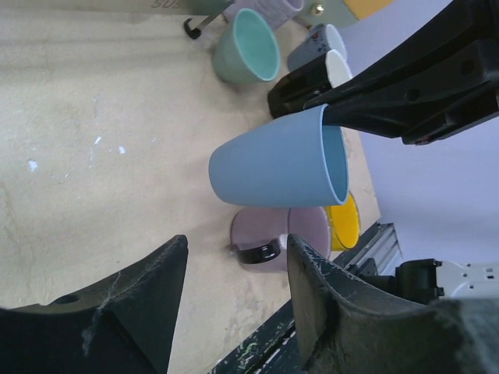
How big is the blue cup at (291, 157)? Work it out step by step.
True size ~ 11.7 cm
Opposite edges: (209, 163), (346, 154)
Apparent size = sqrt((346 - 209)**2 + (163 - 154)**2) = 137 px
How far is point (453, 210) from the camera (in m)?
0.699
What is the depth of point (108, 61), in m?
0.283
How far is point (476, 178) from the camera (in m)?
0.659
